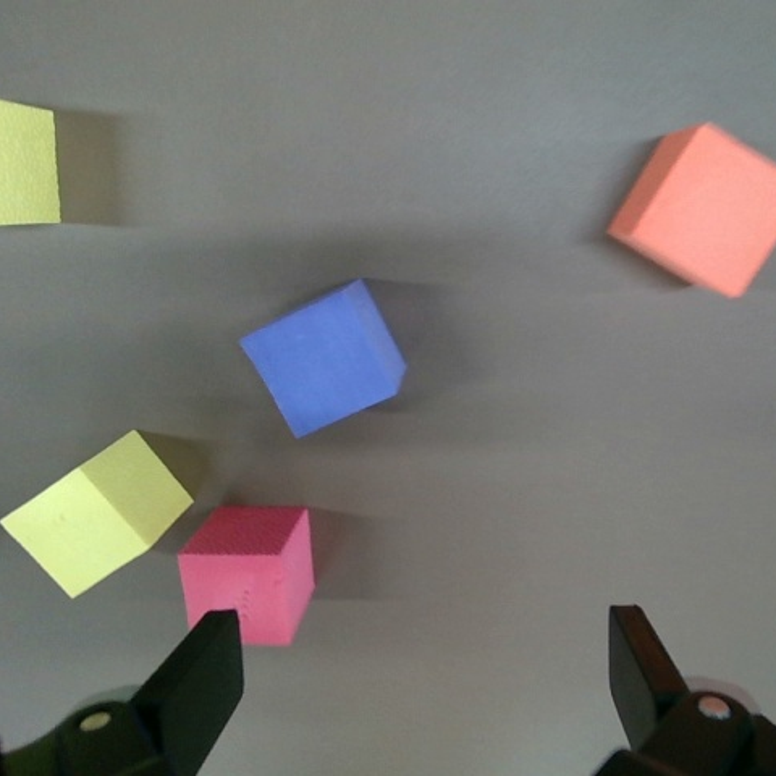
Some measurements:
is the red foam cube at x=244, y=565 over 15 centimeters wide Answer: Nope.
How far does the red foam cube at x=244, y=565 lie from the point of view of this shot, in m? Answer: The depth is 0.358 meters.
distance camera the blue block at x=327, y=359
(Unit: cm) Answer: About 32.0 centimeters from the camera.
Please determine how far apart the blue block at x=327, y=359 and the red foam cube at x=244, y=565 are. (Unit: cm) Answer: Around 13.4 centimeters.
